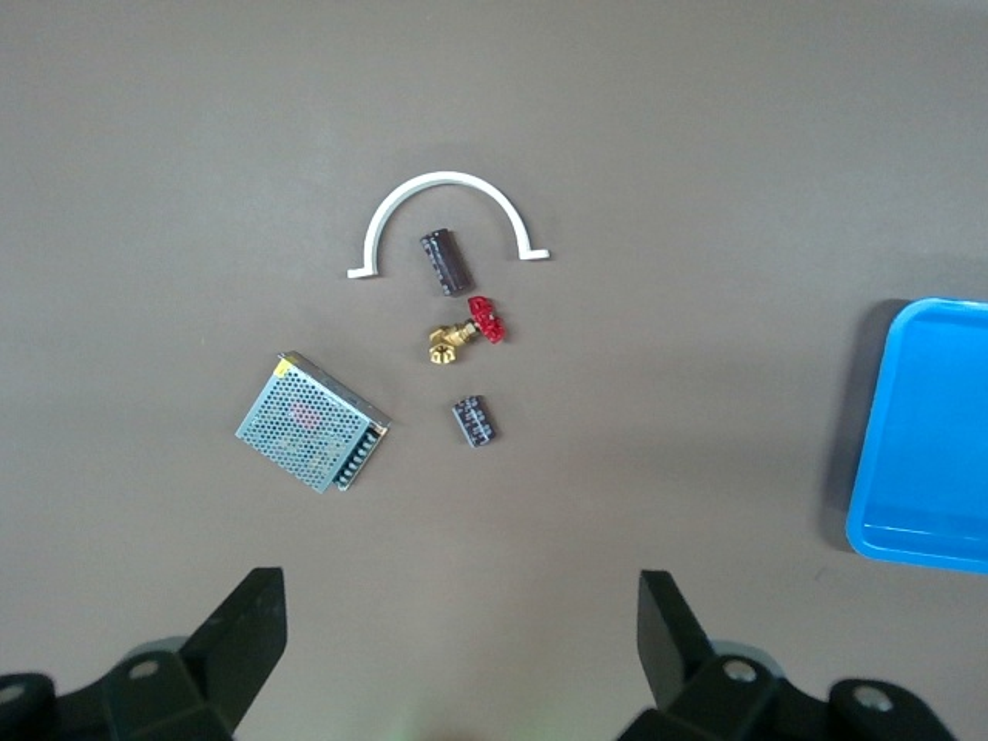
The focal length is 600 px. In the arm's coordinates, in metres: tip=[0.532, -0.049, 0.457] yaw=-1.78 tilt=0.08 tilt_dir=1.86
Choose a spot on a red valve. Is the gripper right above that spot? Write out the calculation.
Red valve: pixel (482, 309)
Going straight down, the gripper lands at: (519, 381)
Offset right in the image ≈ -0.033 m
Offset up in the image ≈ 0.075 m
Image right, in the arm's axes = (cos(yaw), sin(yaw)) = (cos(-1.78), sin(-1.78)) = (-0.208, -0.978)
Image up, in the arm's axes = (-sin(yaw), cos(yaw)) = (0.978, -0.208)
Move = offset right · image right + offset up · image up = -0.033 · (-0.208, -0.978) + 0.075 · (0.978, -0.208) = (0.080, 0.017) m
Target = tip + move = (0.532, -0.049) + (0.080, 0.017) = (0.612, -0.032) m
Distance to move = √(0.080² + 0.017²) = 0.082 m
Lined up (within 0.02 m)? 0.082 ≥ 0.02, so no
